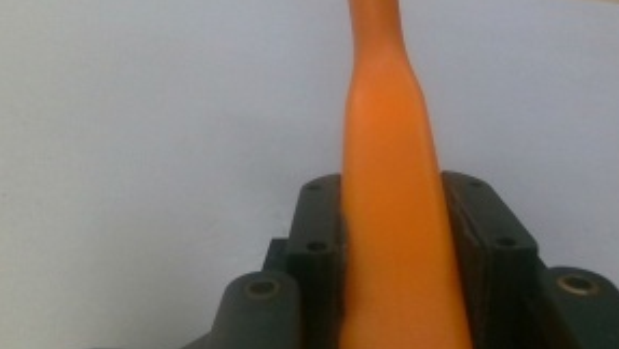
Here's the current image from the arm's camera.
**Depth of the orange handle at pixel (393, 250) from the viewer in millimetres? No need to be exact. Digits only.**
87

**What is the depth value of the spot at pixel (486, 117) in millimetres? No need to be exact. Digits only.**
216

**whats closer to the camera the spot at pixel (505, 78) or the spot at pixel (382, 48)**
spot at pixel (382, 48)

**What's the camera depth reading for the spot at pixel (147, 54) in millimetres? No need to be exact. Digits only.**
264

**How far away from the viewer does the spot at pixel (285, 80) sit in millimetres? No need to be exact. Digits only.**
242

